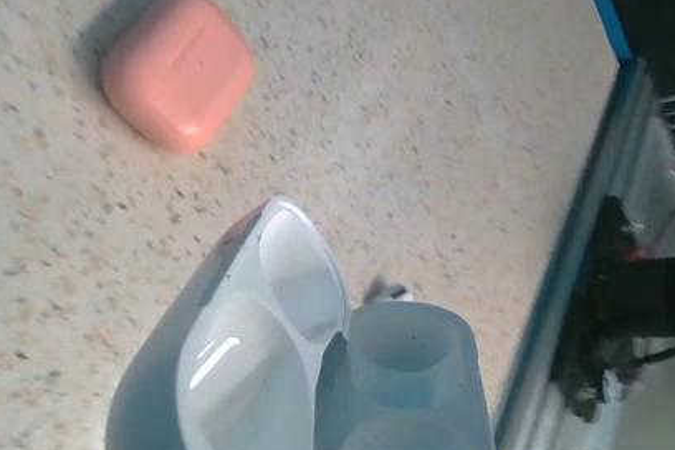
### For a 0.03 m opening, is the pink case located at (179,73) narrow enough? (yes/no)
no

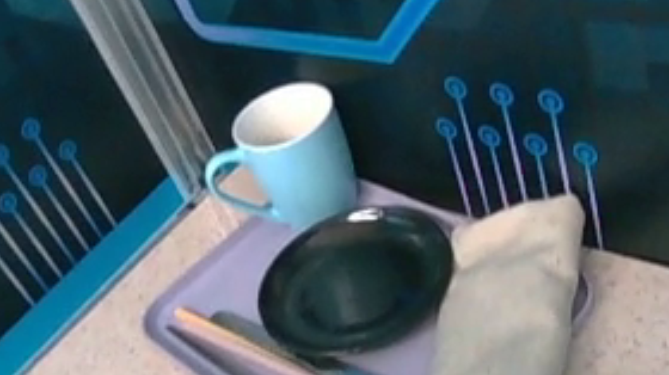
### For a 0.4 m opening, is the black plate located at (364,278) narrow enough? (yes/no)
yes

